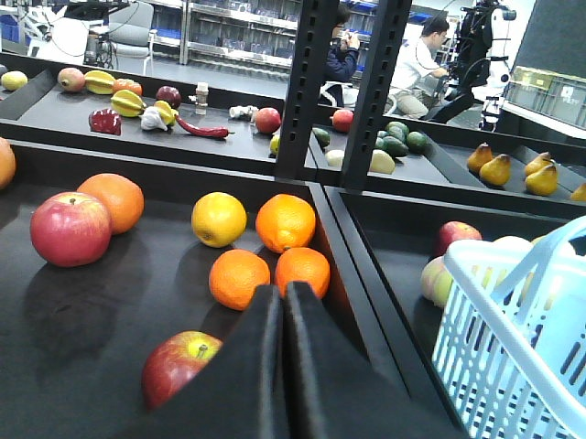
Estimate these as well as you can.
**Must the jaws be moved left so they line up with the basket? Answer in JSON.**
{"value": false}

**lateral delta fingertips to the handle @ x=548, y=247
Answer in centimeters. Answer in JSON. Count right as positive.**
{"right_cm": 20.3}

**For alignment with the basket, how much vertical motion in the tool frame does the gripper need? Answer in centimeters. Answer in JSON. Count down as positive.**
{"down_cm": 18.6}

